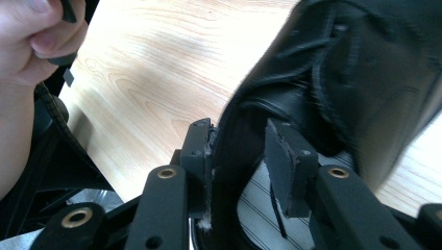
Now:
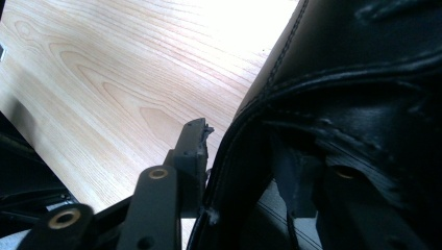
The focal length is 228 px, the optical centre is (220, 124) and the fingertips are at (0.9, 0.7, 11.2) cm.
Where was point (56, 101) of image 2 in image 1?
[109, 116]
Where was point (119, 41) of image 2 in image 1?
[161, 72]
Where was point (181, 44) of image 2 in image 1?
[206, 74]
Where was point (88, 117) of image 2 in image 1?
[132, 127]
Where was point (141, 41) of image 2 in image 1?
[177, 72]
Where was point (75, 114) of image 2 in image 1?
[122, 125]
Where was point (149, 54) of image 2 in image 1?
[182, 81]
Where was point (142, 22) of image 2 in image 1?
[178, 59]
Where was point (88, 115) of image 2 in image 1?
[132, 126]
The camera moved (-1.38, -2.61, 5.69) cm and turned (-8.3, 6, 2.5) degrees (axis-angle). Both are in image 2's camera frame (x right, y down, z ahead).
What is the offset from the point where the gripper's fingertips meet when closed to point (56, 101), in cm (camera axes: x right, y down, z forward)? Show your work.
In image 1: (109, 116)
Lens distortion: small
With the camera's turn undone = (109, 116) rotated by (8.3, -6, -2.5) degrees = (75, 87)
Disparity in x = 75 − 56 = 19 px
Pixels from centre = 75 − 220 = -145 px
Depth = (focal length × move right − pixels from centre × move ahead) ÷ disparity = (228 × (-1.38) − (-145) × 5.69) ÷ 19 = (-314.64 − (-825.05)) ÷ 19 = 510.41 ÷ 19 = 26.9 cm
Right of the camera ≈ -19.6 cm
Down from the camera ≈ -2.8 cm
From the fingertips = (right, down, depth) − fingertips = (-19.6, -2.8, 26.9) − (0.9, 0.7, 11.2) = (-20.5, -3.5, 15.7) cm
If I closed now, would that point be between the fingertips? no
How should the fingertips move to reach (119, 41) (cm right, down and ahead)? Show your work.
In image 1: (161, 72)
Lens distortion: small
With the camera's turn undone = (161, 72) rotated by (8.3, -6, -2.5) degrees = (128, 37)
Disparity in x = 128 − 119 = 9 px, too small to triangulate
Depth by eye ≈ 22.1 cm
Right of the camera ≈ -9.9 cm
Down from the camera ≈ -8.2 cm
From the fingertips = (right, down, depth) − fingertips = (-9.9, -8.2, 22.1) − (0.9, 0.7, 11.2) = (-10.8, -8.9, 10.9) cm
If I closed now, would that point be between the fingertips? no
